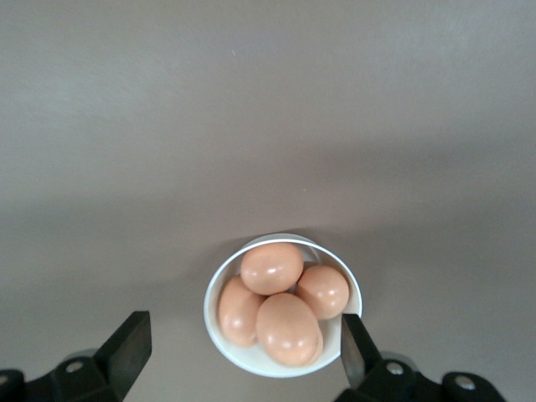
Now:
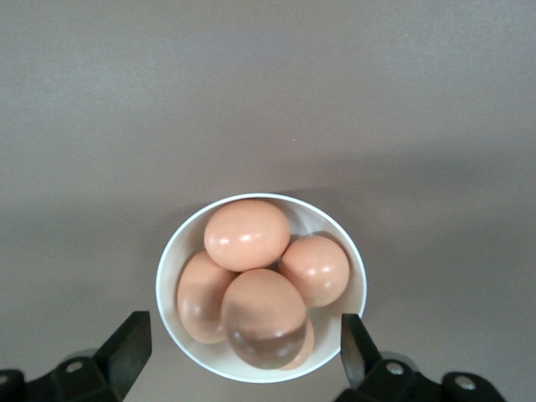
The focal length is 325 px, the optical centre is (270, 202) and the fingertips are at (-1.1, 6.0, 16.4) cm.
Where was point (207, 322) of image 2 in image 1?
[243, 332]
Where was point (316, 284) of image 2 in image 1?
[324, 303]
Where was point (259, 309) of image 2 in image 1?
[284, 325]
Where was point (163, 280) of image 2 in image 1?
[210, 300]
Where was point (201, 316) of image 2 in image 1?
[238, 327]
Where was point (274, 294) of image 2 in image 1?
[294, 313]
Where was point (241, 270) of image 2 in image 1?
[269, 294]
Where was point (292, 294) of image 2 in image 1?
[307, 312]
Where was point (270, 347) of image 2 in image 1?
[293, 351]
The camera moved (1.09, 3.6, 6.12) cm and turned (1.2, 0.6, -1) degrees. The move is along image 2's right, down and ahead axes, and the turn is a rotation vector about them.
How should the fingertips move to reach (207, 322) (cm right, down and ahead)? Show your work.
Same point in image 1: (243, 332)
Lens distortion: small
Without the rotation = (243, 332) rotated by (-1.2, -0.6, 1) degrees = (237, 340)
Parallax in x = 237 - 207 = 30 px
Pixels from centre = 237 - 270 = -33 px
Depth = (focal length · move right - pixels from centre · move ahead) / parallax = (325 · 1.09 - (-33) · 6.12) / 30 = (354.25 - (-201.96)) / 30 = 556.21 / 30 = 18.5 cm
Right of the camera = (x - centre x) · depth / focal length = (207 - 270) · 18.5 / 325 = -3.6 cm
Down from the camera = (y - centre y) · depth / focal length = (322 - 202) · 18.5 / 325 = 6.8 cm
From the fingertips = (right, down, depth) - fingertips = (-3.6, 6.8, 18.5) - (-1.1, 6.0, 16.4) = (-2.5, 0.8, 2.1) cm
Between the fingers? no
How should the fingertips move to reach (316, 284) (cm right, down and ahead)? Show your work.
Same point in image 1: (324, 303)
Lens distortion: small
Without the rotation = (324, 303) rotated by (-1.2, -0.6, 1) degrees = (319, 311)
Parallax in y = 311 - 284 = 27 px
Pixels from centre = 311 - 202 = 109 px
Depth = (focal length · move down - pixels from centre · move ahead) / parallax = (325 · 3.6 - 109 · 6.12) / 27 = (1170 - 667.08) / 27 = 502.92 / 27 = 18.6 cm
Right of the camera = (x - centre x) · depth / focal length = (316 - 270) · 18.6 / 325 = 2.6 cm
Down from the camera = (y - centre y) · depth / focal length = (284 - 202) · 18.6 / 325 = 4.7 cm
From the fingertips = (right, down, depth) - fingertips = (2.6, 4.7, 18.6) - (-1.1, 6.0, 16.4) = (3.7, -1.3, 2.2) cm
Between the fingers? no
